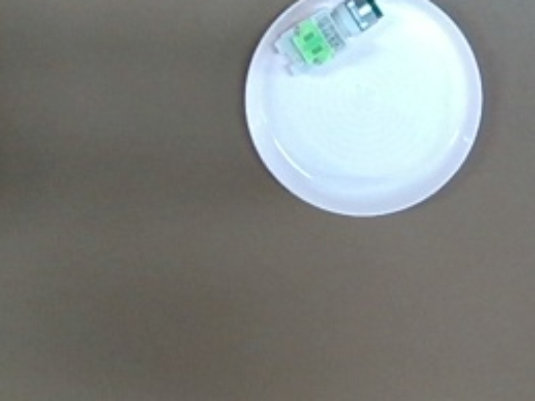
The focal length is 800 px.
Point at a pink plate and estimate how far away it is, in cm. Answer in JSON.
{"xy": [379, 137], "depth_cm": 64.6}
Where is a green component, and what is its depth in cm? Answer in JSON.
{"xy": [323, 42], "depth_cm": 60.6}
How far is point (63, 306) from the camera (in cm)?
68.9
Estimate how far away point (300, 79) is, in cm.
64.0
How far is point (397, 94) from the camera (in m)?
0.64
